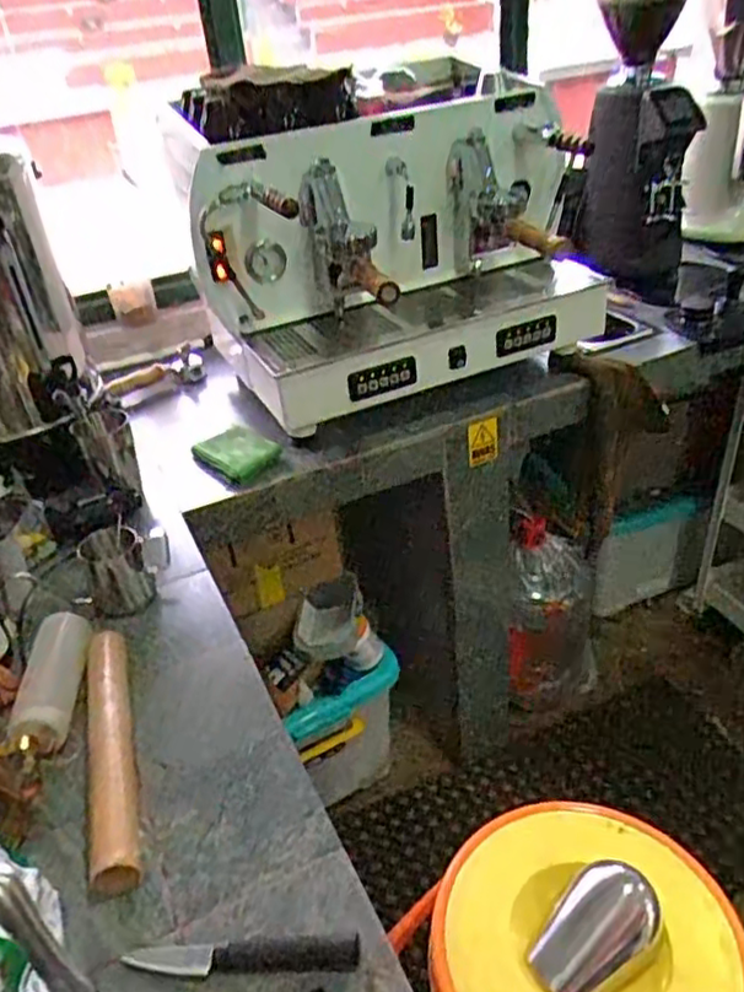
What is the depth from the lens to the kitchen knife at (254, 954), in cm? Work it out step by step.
Edges: (122, 961), (359, 952)
Real span parallel to the image plane ≈ 19.0 cm
Span in the image = √((359 − 122)² + (961 − 952)²) = 237 px
Focal length ≈ 750 px
Distance = focal length × real span ÷ span in the image = 750 × 19.0 ÷ 237 = 60.1 cm
